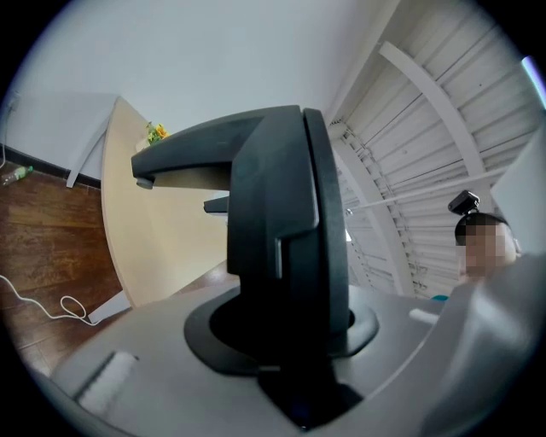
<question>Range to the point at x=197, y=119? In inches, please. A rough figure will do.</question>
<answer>around 26 inches</answer>
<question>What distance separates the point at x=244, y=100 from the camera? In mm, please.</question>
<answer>around 702 millimetres</answer>
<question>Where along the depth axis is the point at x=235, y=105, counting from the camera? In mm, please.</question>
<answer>around 713 millimetres</answer>
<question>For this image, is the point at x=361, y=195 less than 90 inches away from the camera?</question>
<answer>yes</answer>
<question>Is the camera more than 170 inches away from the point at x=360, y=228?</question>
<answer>no</answer>
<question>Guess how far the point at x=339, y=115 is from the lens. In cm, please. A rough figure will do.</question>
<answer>around 134 centimetres</answer>
